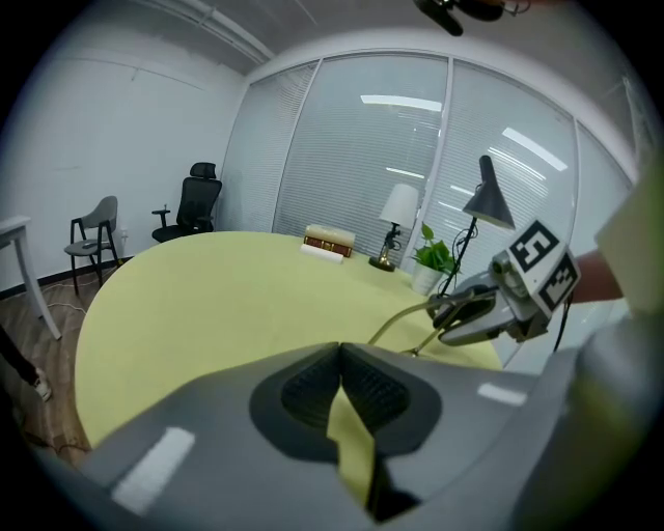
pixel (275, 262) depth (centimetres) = 43.2
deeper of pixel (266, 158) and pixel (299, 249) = pixel (266, 158)
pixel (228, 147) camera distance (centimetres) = 143.2
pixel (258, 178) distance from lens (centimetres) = 127.7
